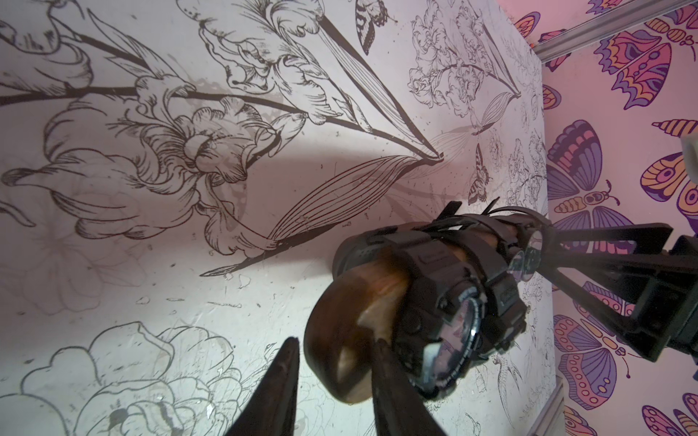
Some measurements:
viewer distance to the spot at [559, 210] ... 582 millimetres
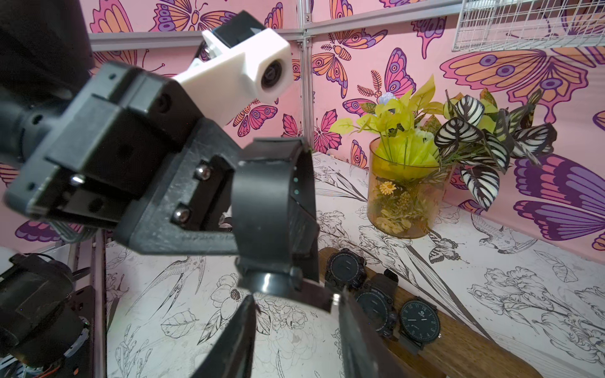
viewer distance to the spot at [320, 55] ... 729 millimetres
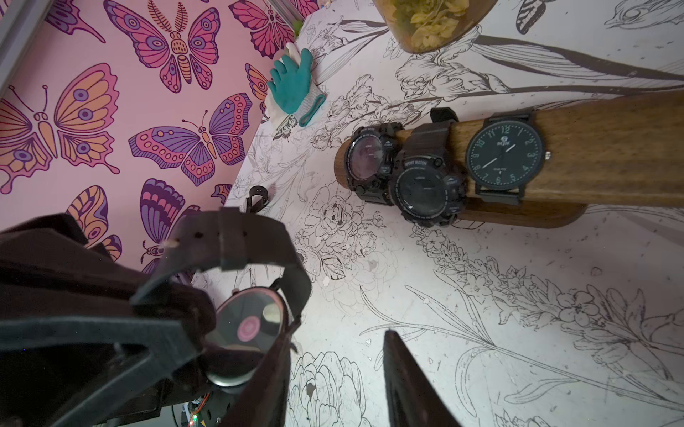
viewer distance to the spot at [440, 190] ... 161 millimetres
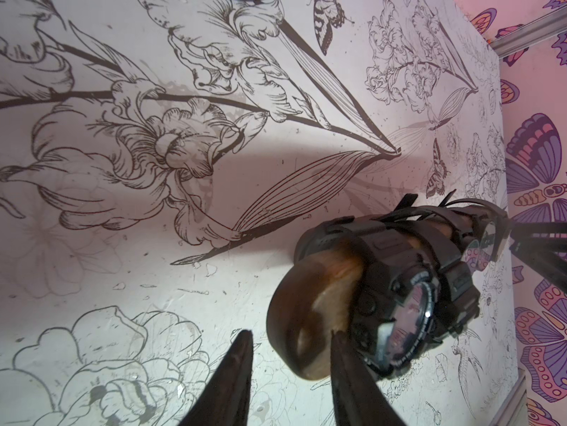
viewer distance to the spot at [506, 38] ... 536 millimetres
